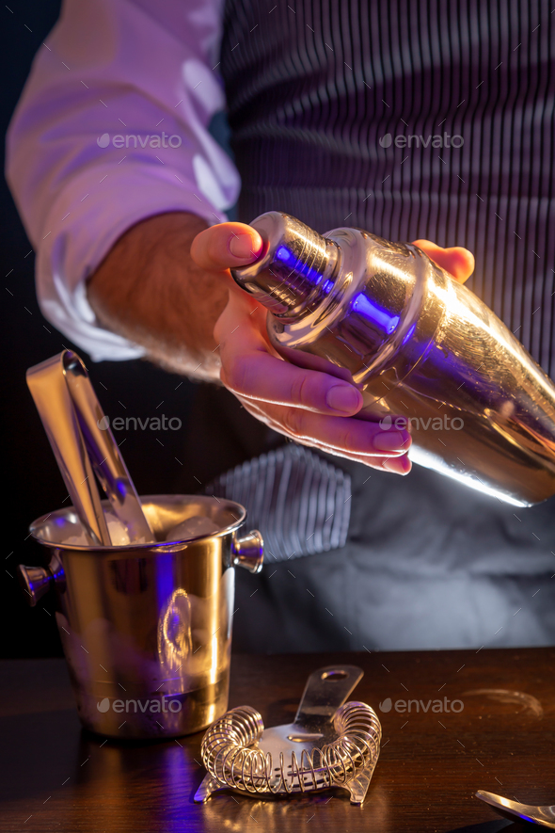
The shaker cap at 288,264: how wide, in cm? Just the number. 4.5
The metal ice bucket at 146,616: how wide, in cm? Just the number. 13.0
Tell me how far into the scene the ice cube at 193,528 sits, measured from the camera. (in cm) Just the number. 59.0
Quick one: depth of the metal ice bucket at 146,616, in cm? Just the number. 54.7
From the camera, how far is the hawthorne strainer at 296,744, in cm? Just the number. 53.4
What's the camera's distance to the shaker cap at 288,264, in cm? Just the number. 46.4
